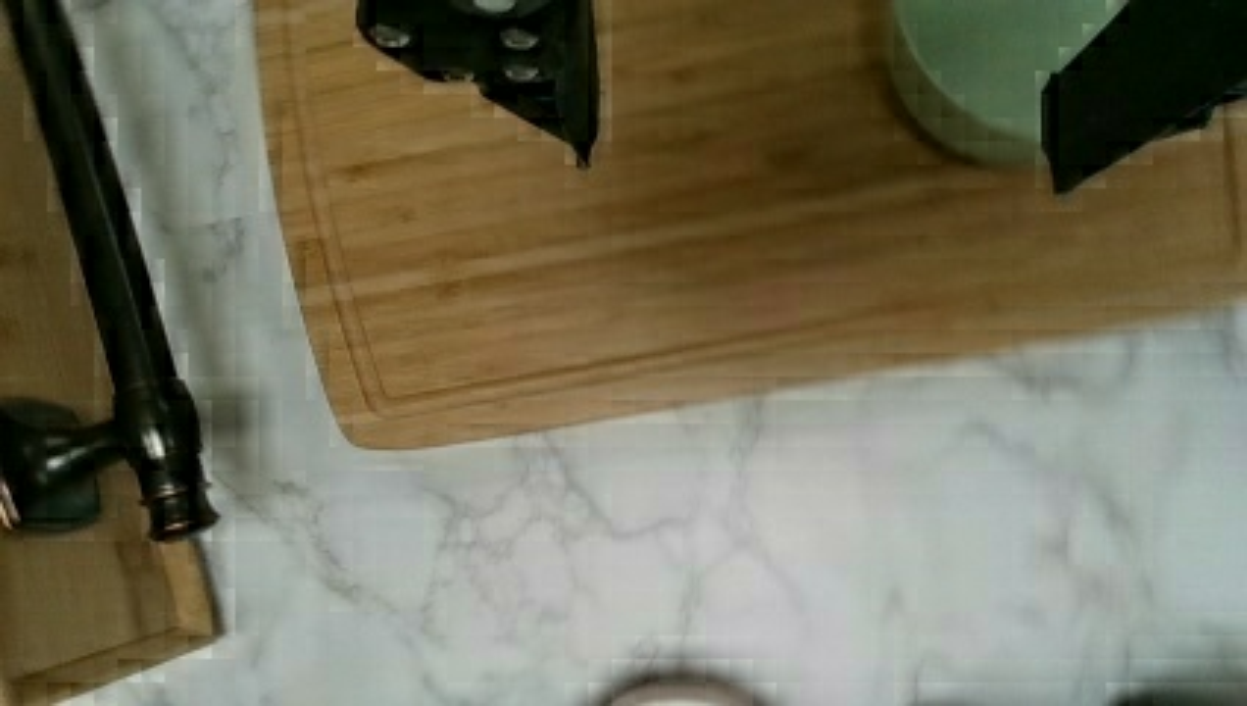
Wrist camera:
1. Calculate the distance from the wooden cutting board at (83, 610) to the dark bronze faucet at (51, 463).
57 mm
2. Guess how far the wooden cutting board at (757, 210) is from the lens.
392 mm
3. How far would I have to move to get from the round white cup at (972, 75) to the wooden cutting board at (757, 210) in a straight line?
105 mm
